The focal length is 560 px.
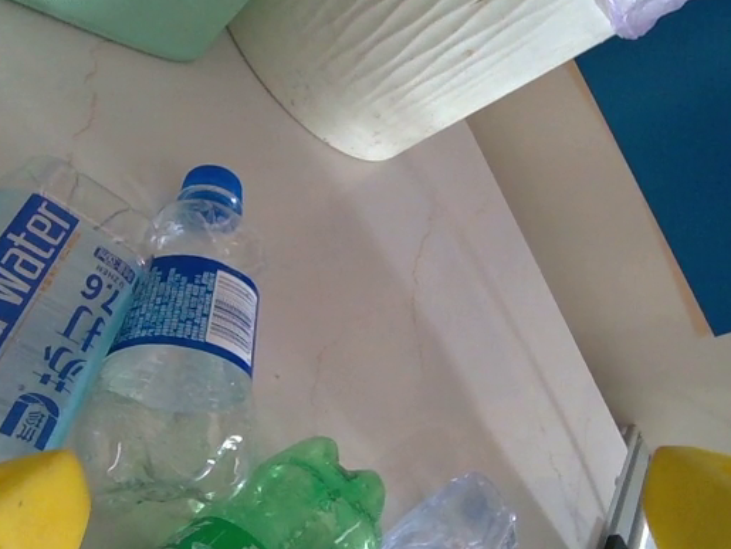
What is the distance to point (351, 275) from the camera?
378 millimetres

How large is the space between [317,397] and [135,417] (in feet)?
0.465

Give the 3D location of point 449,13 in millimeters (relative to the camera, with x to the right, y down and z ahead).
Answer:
(48, -151, 321)

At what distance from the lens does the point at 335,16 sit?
0.339 m

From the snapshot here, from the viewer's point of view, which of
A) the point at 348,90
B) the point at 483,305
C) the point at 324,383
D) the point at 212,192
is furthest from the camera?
the point at 483,305

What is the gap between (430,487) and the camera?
1.160ft

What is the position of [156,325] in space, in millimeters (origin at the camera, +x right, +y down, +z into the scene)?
(-74, 18, 196)

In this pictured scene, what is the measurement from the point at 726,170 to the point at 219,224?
1.910 feet

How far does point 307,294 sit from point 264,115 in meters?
0.130

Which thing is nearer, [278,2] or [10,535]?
[10,535]

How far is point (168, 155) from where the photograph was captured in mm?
298

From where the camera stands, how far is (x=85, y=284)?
174 millimetres

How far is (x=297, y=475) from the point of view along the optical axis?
0.220 m

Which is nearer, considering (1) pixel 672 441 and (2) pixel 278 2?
(2) pixel 278 2

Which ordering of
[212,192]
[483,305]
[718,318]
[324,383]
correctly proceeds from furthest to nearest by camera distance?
[718,318], [483,305], [324,383], [212,192]

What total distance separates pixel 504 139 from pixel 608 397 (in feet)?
1.162

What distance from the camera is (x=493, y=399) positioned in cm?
45.6

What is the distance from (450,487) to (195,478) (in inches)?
7.52

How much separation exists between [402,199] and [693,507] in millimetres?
404

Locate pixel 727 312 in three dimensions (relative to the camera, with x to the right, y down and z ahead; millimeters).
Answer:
(404, 43, 626)

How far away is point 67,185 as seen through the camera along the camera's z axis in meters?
0.182

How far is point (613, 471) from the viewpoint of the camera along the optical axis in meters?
0.589

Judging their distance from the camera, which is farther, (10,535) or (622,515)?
(622,515)
